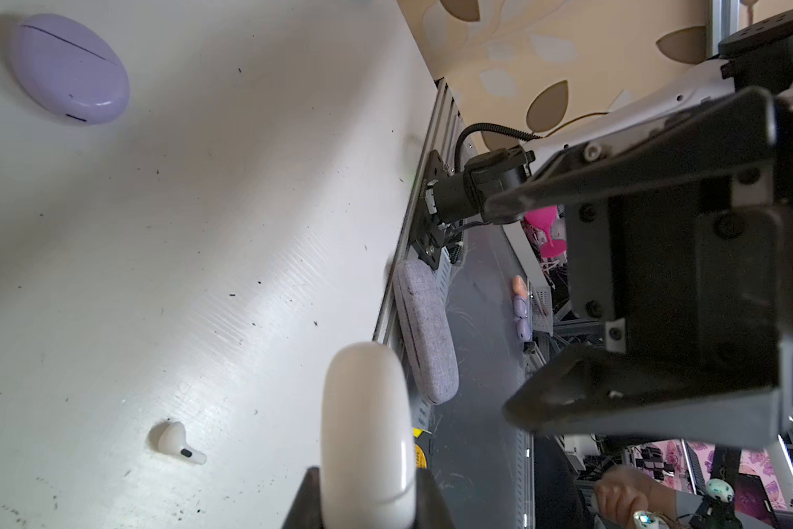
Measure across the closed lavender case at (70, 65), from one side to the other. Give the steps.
Real size ≈ 4.8 cm
Edges: (39, 105), (97, 34)
Size in pixels = √((97 − 39)² + (105 − 34)²) = 92 px
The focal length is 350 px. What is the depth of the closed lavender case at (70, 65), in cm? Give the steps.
Distance from the camera = focal length × real size ÷ size in pixels = 350 × 4.8 ÷ 92 = 18.3 cm
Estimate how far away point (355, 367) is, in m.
0.08
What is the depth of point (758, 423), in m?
0.11
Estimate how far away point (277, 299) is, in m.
0.29
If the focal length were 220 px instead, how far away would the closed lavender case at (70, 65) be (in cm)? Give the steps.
Distance from the camera = focal length × real size ÷ size in pixels = 220 × 4.8 ÷ 92 = 11.5 cm
